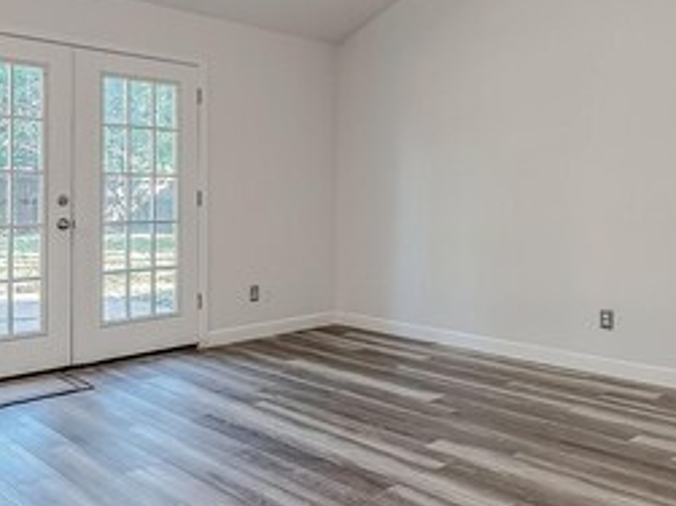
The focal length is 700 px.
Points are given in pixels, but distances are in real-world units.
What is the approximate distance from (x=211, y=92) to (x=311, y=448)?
10.1ft

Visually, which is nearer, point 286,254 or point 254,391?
point 254,391

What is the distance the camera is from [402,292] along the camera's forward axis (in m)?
5.76

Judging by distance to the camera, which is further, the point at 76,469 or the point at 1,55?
the point at 1,55

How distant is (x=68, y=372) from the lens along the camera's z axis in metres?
4.67

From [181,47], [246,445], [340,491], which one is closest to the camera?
[340,491]

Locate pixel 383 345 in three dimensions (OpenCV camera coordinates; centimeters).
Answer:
(35, 69, 544)

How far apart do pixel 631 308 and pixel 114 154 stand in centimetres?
360

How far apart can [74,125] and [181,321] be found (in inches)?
65.8

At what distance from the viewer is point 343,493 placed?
283 centimetres

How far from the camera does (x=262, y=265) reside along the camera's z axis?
584cm

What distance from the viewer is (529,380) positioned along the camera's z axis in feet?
14.5

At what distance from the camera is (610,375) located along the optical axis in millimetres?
4500

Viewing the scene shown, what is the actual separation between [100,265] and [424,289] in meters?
2.45

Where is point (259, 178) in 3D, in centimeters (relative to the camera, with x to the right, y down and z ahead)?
(-65, -64, 575)

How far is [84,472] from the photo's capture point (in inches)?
121

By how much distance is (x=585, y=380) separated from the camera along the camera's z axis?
14.5ft

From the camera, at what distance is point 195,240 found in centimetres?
539

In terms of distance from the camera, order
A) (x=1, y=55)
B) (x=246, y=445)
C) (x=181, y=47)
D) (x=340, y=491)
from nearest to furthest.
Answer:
(x=340, y=491), (x=246, y=445), (x=1, y=55), (x=181, y=47)

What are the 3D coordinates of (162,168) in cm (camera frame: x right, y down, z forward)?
(-130, -65, 516)

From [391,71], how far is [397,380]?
8.66ft

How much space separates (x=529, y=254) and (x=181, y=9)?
311 centimetres

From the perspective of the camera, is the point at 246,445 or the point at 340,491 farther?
the point at 246,445
